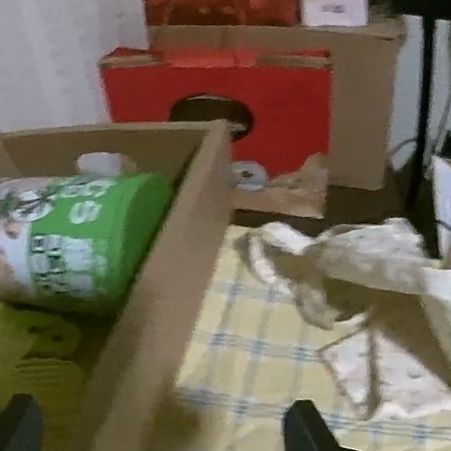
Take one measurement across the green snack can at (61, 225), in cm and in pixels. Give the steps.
True span: about 8.8 cm
Edges: (60, 177), (63, 310)
Span in the image = sqrt((63 - 60)^2 + (310 - 177)^2) = 133 px
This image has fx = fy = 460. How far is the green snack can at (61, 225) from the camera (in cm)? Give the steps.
Distance = focal length * true span / span in the image = 460 * 8.8 / 133 = 30.4 cm
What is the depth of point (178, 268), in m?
0.261
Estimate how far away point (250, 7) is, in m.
0.540
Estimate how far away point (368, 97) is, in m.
0.563
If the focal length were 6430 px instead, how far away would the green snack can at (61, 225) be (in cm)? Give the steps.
Distance = focal length * true span / span in the image = 6430 * 8.8 / 133 = 425.4 cm
